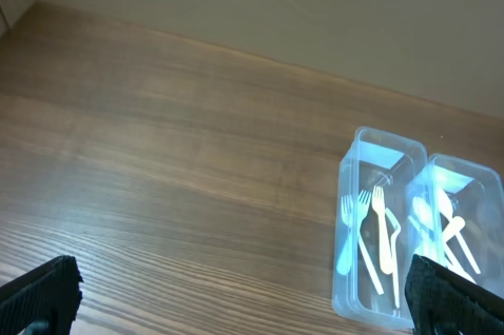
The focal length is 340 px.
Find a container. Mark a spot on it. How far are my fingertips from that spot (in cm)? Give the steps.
Where the fingertips would meet: at (242, 273), depth ≈ 9.5 cm
Container: at (384, 162), depth ≈ 66.7 cm
Ahead = object depth - fingertip depth = 66.7 - 9.5 = 57.2 cm
Right of the fingertips ≈ 27.2 cm
Down from the fingertips ≈ -1.3 cm
Straight-line distance = sqrt(ahead^2 + right^2 + down^2) = sqrt(57.2^2 + 27.2^2 + (-1.3)^2) = 63.4 cm
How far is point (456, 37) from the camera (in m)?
0.681
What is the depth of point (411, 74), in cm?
77.4
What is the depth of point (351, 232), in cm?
55.8
